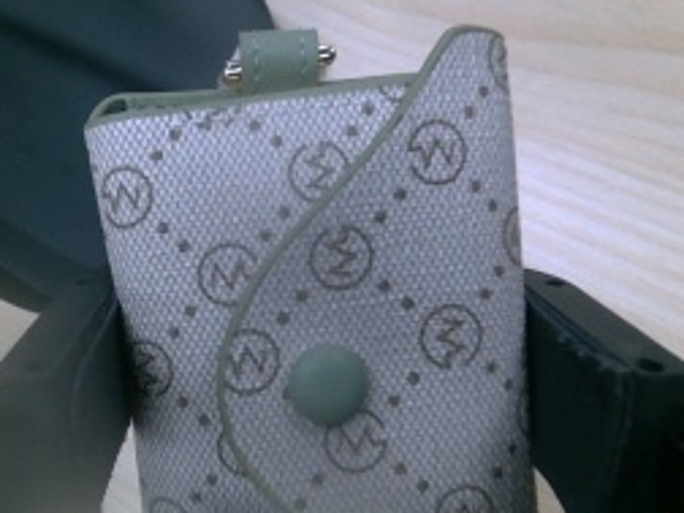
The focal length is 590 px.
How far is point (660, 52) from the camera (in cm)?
18.8
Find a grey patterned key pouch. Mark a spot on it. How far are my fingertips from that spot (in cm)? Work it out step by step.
Where the fingertips would meet: pixel (306, 302), depth ≈ 11.2 cm
Grey patterned key pouch: pixel (321, 351), depth ≈ 7.6 cm
Ahead = object depth − fingertip depth = 7.6 − 11.2 = -3.6 cm
Right of the fingertips ≈ -0.1 cm
Down from the fingertips ≈ 0.4 cm
Straight-line distance = √(ahead² + right² + down²) = √((-3.6)² + (-0.1)² + 0.4²) = 3.6 cm
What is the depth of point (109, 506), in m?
0.232
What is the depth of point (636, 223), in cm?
18.8
